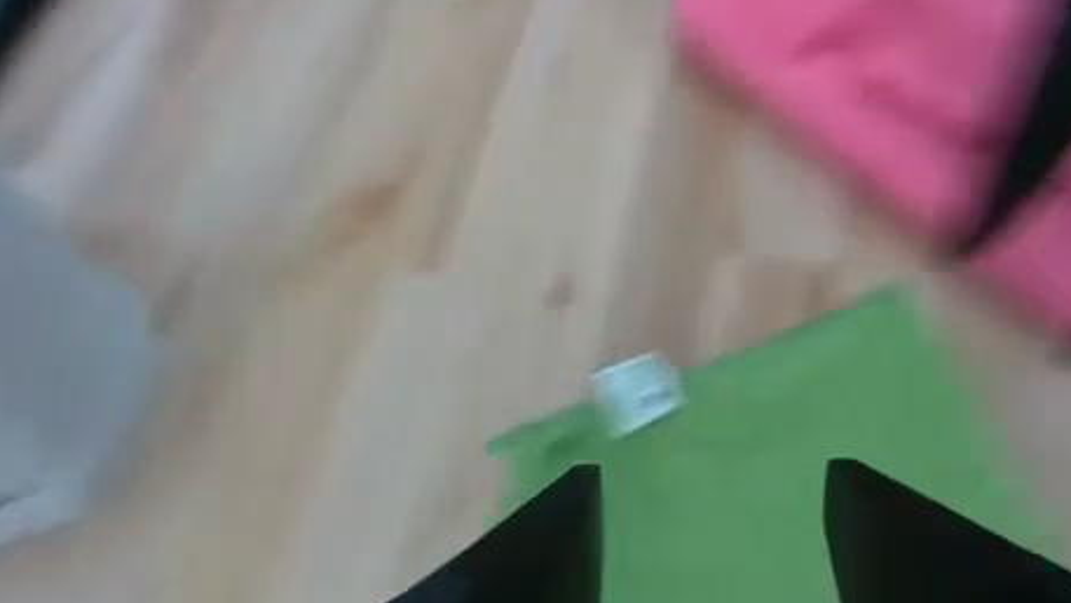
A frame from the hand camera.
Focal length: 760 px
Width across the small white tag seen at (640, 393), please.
I'd estimate 3.0 centimeters.
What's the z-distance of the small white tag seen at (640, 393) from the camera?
Looks like 26.6 centimeters.
